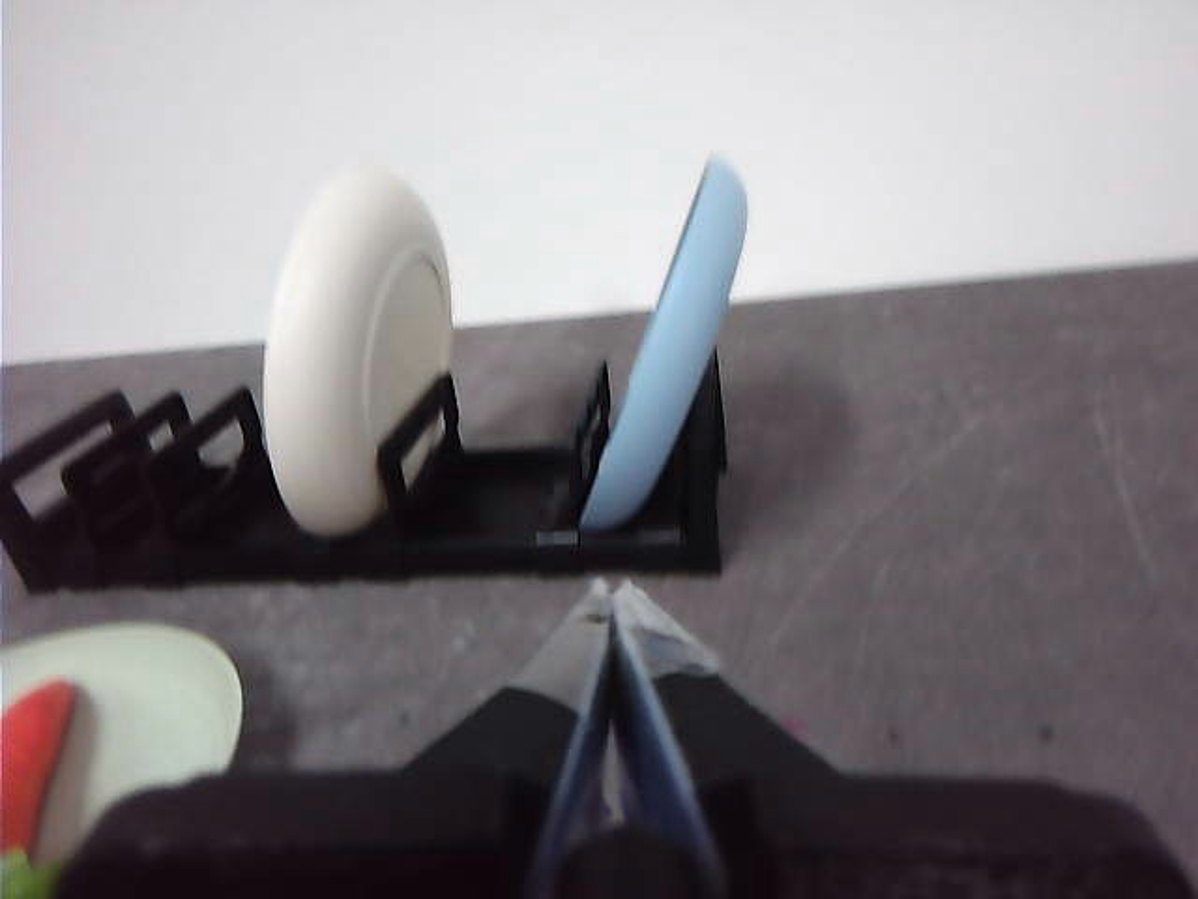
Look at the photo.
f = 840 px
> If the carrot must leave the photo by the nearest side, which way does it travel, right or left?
Left.
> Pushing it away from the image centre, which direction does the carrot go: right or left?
Left.
